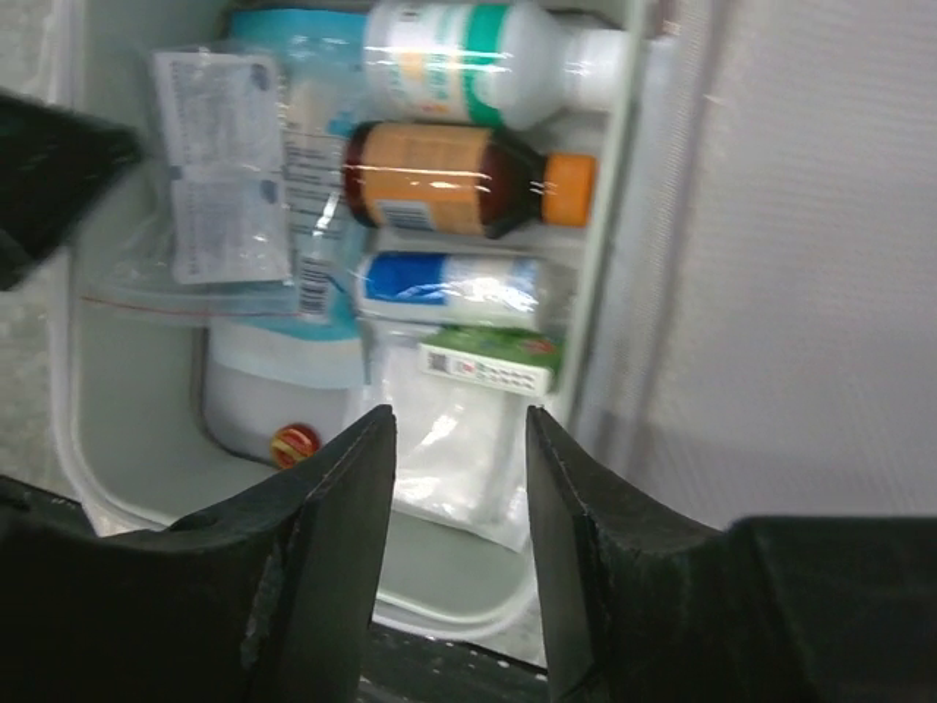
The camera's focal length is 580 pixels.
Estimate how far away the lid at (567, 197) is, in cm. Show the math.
Physical size ≈ 2.6 cm
Edge pixels: (564, 224), (572, 154)
Size in pixels = sqrt((572 - 564)^2 + (224 - 154)^2) = 70 px
Depth = focal length * physical size / size in pixels = 580 * 2.6 / 70 = 21.5 cm
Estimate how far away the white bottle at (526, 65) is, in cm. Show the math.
Physical size ≈ 9.8 cm
Edge pixels: (366, 65), (622, 65)
Size in pixels = 622 - 366 = 256 px
Depth = focal length * physical size / size in pixels = 580 * 9.8 / 256 = 22.2 cm
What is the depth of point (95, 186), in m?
0.206
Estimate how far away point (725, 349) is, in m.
0.231
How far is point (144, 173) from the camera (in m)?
0.255
